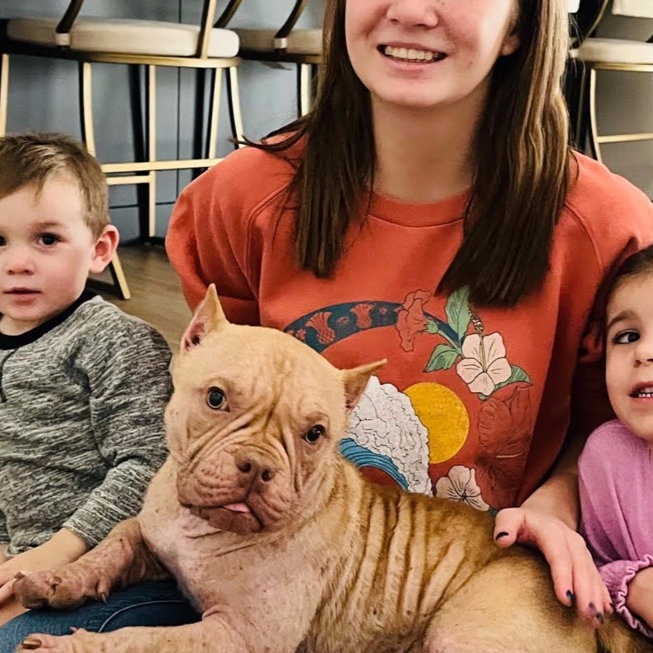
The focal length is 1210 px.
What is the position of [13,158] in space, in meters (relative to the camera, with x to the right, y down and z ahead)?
(-0.37, -0.20, 1.47)

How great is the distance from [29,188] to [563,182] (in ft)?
2.05

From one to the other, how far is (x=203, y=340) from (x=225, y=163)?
0.40m

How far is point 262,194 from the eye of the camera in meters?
1.46

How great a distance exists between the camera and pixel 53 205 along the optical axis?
146 centimetres

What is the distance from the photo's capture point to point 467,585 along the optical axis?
1.20 metres

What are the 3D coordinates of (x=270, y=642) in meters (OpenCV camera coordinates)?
(-0.05, 0.30, 1.15)

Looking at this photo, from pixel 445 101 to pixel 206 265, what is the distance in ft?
1.26

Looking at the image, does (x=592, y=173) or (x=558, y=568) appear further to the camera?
(x=592, y=173)

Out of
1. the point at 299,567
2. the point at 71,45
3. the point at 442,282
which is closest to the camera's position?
the point at 299,567

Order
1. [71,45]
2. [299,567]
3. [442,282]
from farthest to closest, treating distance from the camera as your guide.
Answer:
[71,45] > [442,282] > [299,567]

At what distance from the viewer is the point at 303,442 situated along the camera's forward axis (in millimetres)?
1100

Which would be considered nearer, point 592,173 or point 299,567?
point 299,567

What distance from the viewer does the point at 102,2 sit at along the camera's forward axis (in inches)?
157

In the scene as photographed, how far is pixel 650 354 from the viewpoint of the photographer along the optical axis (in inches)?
47.5

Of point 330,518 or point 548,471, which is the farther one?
point 548,471

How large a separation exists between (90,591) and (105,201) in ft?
1.78

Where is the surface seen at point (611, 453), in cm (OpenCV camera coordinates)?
(31, 14, 129)

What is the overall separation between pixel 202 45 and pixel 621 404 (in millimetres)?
2585

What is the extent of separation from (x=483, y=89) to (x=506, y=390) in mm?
348

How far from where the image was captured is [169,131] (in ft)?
13.9

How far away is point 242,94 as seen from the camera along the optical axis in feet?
14.6

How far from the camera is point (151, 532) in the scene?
4.05ft
